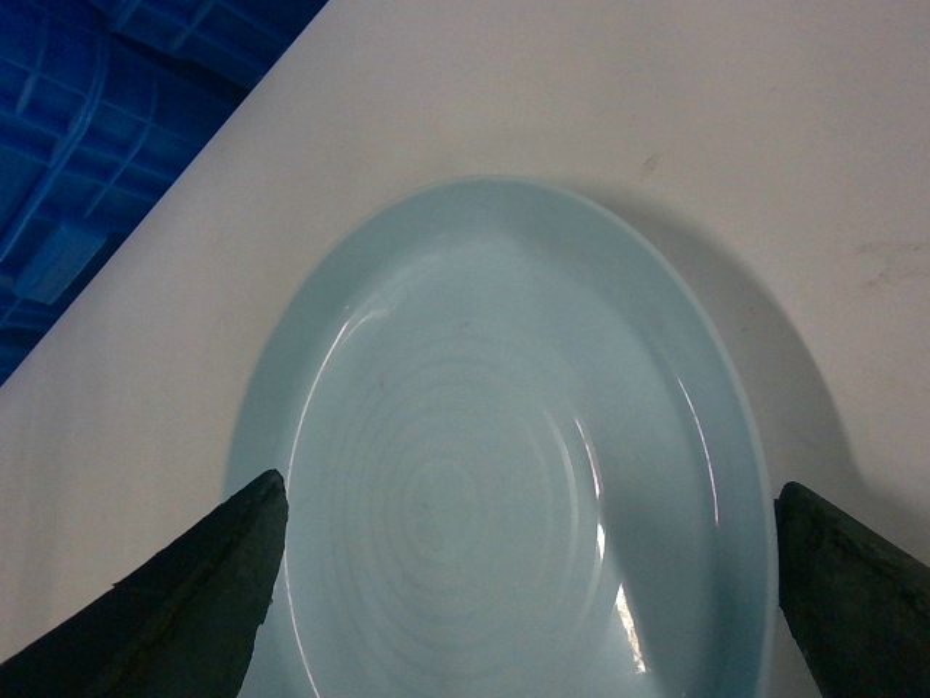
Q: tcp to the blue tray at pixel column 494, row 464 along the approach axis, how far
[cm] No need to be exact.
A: The blue tray at pixel column 494, row 464: 4 centimetres.
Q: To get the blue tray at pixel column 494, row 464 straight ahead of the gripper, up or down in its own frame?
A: You'd move down.
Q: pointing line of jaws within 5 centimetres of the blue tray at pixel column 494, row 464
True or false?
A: true
